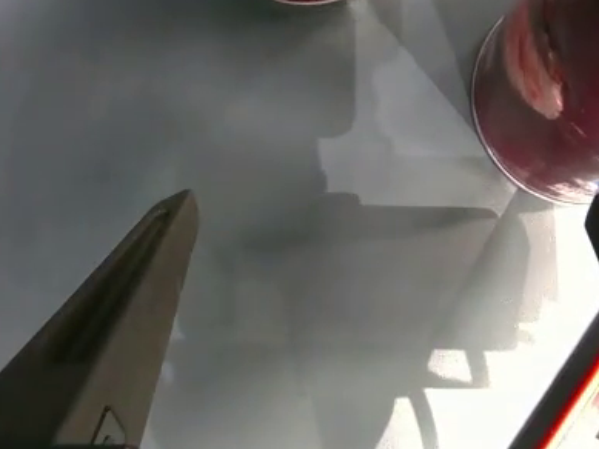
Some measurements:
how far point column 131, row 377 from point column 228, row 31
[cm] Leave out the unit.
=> 11.9
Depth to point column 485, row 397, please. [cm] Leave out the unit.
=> 15.0
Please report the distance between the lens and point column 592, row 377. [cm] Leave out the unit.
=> 14.3
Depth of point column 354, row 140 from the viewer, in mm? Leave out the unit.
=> 160
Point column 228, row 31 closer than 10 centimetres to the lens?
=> No.
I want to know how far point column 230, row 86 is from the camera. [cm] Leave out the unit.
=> 16.9
